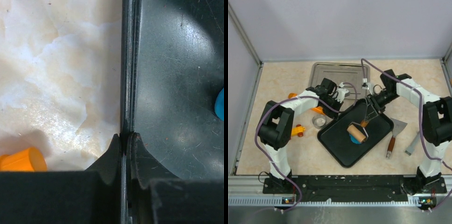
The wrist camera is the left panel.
The image puts the point at x=70, y=119 at a depth of 16 centimetres.
The point at x=12, y=47 sits 13 centimetres from the camera.
The camera is separated from the point at x=219, y=80 by 16 centimetres.
The depth of the point at x=26, y=51 is 13 centimetres.
